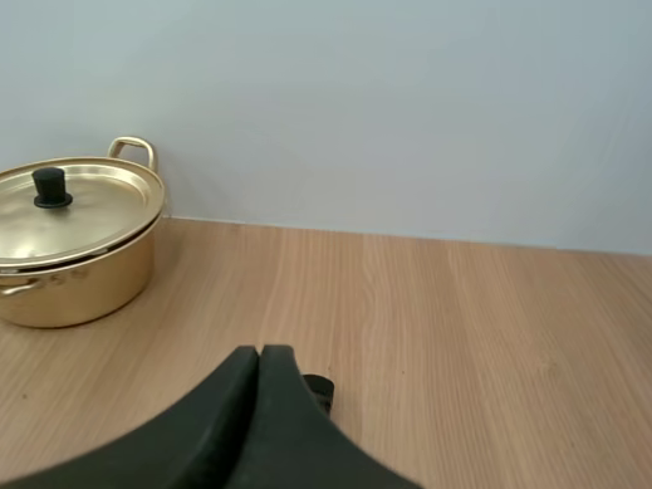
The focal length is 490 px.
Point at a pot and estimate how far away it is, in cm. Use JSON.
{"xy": [48, 238], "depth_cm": 34.0}
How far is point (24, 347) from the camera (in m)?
0.35
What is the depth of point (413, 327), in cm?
38.8
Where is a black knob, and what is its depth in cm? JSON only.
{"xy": [48, 179], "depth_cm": 36.2}
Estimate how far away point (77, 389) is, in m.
0.32
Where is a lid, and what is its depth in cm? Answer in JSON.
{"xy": [52, 213], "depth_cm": 36.6}
